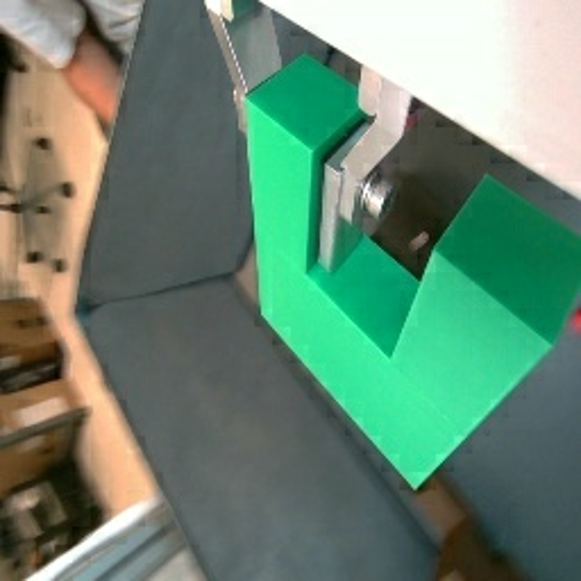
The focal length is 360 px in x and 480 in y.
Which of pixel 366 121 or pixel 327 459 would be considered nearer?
pixel 366 121

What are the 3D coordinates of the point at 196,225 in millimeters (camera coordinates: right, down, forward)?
(-125, -69, 503)

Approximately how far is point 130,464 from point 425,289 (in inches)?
90.40

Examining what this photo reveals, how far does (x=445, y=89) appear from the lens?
67 millimetres

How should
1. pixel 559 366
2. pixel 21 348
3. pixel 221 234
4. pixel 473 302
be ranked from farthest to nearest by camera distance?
pixel 21 348, pixel 221 234, pixel 559 366, pixel 473 302

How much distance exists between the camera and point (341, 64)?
1.403ft

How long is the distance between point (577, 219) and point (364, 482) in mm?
300

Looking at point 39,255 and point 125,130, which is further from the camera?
point 39,255

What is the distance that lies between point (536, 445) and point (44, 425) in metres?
2.454

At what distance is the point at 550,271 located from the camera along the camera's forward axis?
0.090 meters

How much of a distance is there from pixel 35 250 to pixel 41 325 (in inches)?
15.31

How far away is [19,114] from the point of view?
7.859 feet

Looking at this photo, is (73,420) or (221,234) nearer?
(221,234)

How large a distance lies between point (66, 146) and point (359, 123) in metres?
2.379

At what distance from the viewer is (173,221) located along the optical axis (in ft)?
1.640

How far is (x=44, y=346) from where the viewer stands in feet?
7.342

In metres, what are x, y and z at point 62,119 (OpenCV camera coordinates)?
(-1.295, -0.750, 2.048)

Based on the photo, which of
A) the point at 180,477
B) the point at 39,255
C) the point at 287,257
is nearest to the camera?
the point at 287,257

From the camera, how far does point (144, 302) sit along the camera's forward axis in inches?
21.15

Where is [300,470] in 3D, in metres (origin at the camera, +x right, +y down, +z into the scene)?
(0.020, 0.167, 0.434)

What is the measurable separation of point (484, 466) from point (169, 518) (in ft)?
1.187

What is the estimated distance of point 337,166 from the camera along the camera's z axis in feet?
0.362

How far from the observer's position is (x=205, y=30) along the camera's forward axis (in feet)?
1.350
